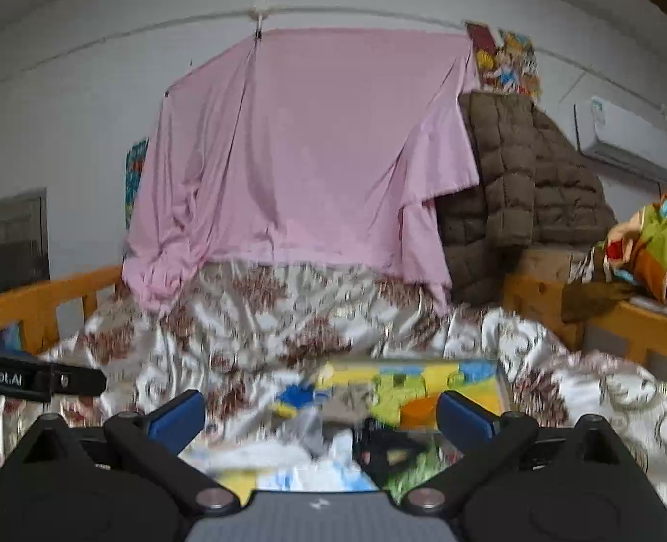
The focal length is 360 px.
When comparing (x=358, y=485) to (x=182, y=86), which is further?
(x=182, y=86)

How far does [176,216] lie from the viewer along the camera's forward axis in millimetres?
1261

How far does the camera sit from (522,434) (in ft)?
0.241

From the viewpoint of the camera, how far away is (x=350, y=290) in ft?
2.926

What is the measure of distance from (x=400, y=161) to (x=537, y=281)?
26.92 inches

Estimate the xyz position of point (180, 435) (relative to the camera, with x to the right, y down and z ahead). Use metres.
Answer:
(-0.050, 0.053, 0.102)

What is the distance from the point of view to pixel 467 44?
1281mm

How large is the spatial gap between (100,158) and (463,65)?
5.123ft

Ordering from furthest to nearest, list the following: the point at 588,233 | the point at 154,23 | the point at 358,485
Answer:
1. the point at 154,23
2. the point at 588,233
3. the point at 358,485

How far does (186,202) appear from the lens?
1260mm

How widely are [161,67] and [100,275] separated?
0.998m

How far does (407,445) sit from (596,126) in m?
1.679

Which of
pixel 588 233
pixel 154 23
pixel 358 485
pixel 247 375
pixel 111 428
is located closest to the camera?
pixel 111 428

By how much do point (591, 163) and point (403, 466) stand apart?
180.4cm

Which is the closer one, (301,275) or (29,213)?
(301,275)

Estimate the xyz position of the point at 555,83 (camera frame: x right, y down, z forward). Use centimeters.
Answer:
(109.4, -95.7, 136.4)

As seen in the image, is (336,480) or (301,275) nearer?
(336,480)

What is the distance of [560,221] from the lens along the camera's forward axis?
0.846 metres

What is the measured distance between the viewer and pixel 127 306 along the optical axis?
0.800 m

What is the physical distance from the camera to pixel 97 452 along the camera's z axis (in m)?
0.070

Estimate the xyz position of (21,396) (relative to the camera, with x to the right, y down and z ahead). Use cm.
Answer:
(-14.8, 5.5, 11.5)

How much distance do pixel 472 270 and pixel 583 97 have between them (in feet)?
4.520

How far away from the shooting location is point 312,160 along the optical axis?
1266mm
